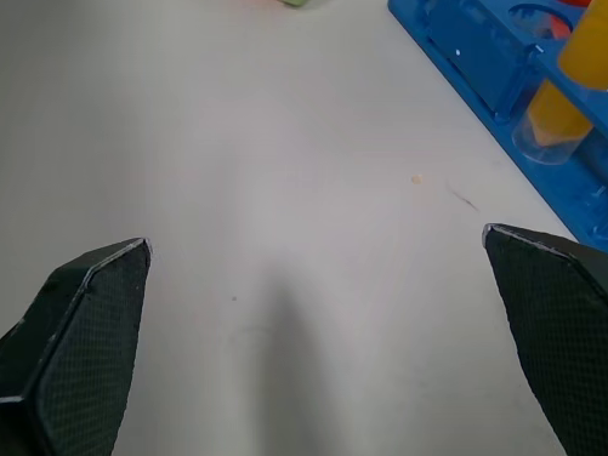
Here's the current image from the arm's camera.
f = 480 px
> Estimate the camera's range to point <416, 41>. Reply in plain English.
27.2 cm or so.
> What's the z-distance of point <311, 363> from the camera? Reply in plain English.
It's 15.6 cm away.
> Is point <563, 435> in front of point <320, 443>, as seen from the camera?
Yes.
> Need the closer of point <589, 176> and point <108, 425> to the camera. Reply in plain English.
Pretty sure it's point <108, 425>.
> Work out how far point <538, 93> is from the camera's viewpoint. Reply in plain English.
I'd say 21.0 cm.
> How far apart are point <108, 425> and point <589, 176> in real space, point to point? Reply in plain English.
Around 21.1 cm.
